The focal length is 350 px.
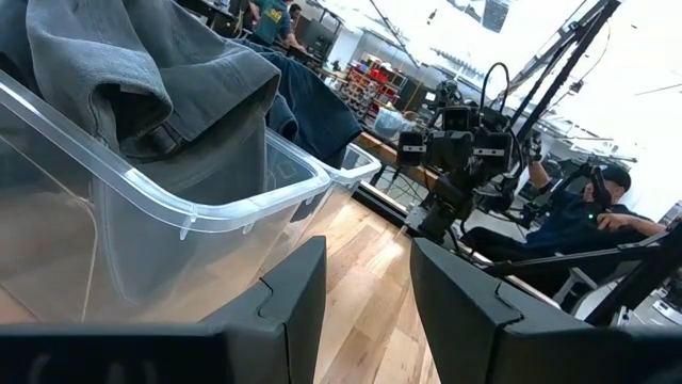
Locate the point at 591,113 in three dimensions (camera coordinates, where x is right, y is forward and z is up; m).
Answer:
(2.881, 3.957, 0.945)

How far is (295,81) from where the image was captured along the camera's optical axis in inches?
18.54

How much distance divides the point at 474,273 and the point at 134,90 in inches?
7.87

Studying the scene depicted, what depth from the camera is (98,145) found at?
170 millimetres

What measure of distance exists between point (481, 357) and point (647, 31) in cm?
500.0

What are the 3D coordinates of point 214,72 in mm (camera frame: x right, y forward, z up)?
(-100, 266, 95)

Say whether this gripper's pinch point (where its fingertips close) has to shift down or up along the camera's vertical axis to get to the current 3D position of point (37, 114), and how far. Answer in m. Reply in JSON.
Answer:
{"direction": "up", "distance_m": 0.059}

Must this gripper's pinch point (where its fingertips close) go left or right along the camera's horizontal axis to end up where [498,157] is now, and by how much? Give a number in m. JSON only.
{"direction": "right", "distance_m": 0.244}

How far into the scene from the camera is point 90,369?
0.035m

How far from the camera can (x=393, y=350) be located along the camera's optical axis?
376 mm

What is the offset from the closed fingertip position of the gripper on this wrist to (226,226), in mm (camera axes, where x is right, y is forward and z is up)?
(-73, 76, 2)

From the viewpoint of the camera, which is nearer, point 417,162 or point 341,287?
point 341,287

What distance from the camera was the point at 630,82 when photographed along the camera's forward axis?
3.732 meters

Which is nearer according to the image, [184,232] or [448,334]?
[448,334]

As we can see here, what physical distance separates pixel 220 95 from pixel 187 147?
2.08 inches

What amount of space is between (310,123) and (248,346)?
0.447m

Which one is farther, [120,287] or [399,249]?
[399,249]

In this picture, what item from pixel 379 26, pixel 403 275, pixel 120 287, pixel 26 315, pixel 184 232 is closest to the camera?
pixel 184 232

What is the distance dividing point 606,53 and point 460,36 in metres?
1.577

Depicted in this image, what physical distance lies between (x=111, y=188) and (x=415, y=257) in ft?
0.534

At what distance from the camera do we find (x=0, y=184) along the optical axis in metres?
0.206

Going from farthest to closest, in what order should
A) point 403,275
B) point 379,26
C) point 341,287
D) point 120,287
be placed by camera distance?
point 379,26 > point 403,275 > point 341,287 > point 120,287

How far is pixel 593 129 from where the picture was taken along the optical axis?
399.5 cm

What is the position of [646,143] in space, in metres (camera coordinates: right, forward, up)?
(3.368, 3.793, 0.575)

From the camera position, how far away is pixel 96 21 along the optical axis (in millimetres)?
213

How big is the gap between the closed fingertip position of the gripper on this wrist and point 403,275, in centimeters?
45.3

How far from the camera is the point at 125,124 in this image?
22.0 centimetres
